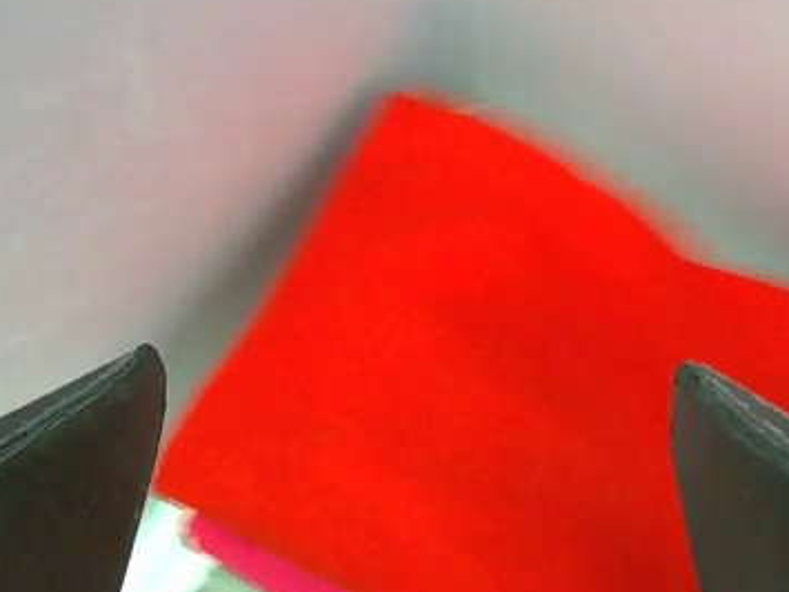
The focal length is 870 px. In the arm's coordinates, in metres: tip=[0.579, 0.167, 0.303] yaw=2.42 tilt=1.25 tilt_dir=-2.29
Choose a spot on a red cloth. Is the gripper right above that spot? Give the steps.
Red cloth: at (436, 419)
Spot straight below the gripper: (436, 499)
Error right in the picture ≈ 0.000 m
Error up in the picture ≈ 0.029 m
Picture right, in the arm's axes = (cos(yaw), sin(yaw)) = (cos(2.42), sin(2.42)) = (-0.751, 0.661)
Picture up, in the arm's axes = (-sin(yaw), cos(yaw)) = (-0.661, -0.751)
Move = error right · picture right + error up · picture up = 0.000 · (-0.751, 0.661) + 0.029 · (-0.661, -0.751) = (-0.019, -0.022) m
New position = tip + move = (0.579, 0.167) + (-0.019, -0.022) = (0.560, 0.145) m
Distance to move = √((-0.019)² + (-0.022)²) = 0.029 m
Lined up (within 0.02 m)? 0.029 ≥ 0.02, so no
